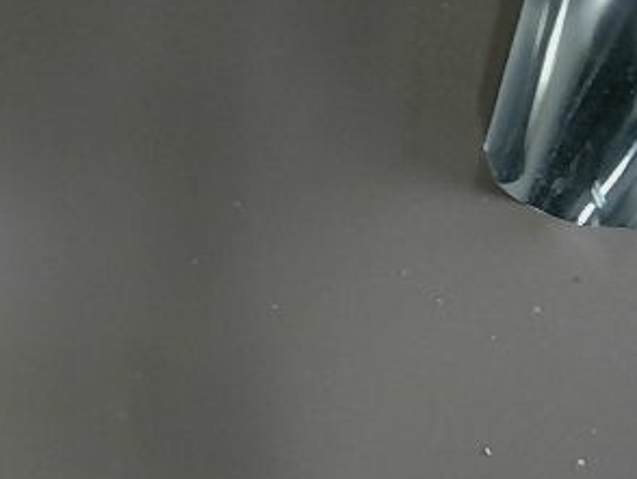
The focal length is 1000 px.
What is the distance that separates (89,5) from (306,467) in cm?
20.3

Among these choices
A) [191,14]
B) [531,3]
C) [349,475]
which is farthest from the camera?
[349,475]

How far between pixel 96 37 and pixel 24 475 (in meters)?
0.18

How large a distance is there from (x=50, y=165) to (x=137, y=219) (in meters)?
0.04

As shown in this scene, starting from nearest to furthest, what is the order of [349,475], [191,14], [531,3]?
[531,3] → [191,14] → [349,475]

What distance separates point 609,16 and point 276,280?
164 mm

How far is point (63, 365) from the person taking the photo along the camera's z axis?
16.23 inches

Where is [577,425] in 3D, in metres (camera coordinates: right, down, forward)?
(0.108, 0.078, 0.413)

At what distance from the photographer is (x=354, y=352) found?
1.342 feet

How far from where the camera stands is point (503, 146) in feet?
1.22

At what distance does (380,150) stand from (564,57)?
81 millimetres

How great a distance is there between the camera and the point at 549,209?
39.0 cm

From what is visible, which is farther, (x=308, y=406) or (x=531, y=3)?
(x=308, y=406)

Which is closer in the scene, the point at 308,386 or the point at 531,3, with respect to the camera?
the point at 531,3

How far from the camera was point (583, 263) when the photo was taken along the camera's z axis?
401 mm

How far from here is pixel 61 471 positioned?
0.42 meters

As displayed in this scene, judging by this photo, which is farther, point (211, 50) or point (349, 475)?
point (349, 475)

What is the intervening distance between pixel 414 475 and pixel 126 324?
0.438ft

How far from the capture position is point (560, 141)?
373mm

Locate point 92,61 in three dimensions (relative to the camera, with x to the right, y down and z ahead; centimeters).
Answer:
(-8.7, -6.9, 39.3)

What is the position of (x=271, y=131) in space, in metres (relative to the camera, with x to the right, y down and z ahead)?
(-0.018, -0.043, 0.395)

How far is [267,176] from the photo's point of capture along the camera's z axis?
0.40 m

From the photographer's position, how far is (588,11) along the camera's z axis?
35.5cm
